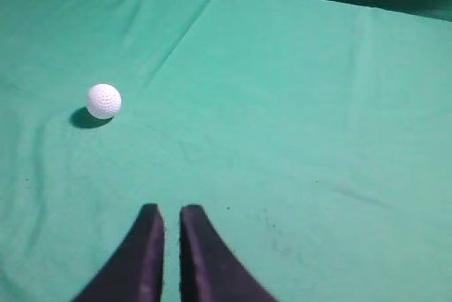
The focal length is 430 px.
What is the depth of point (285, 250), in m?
0.383
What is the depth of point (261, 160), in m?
0.459
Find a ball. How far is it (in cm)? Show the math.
Position in the image: (103, 97)
Edges: (104, 84), (104, 119)
Size in the image = 119 - 84 = 35 px
Physical size: about 3.9 cm
Distance = focal length * physical size / size in the image = 430 * 3.9 / 35 = 47.9 cm
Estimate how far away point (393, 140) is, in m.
0.470
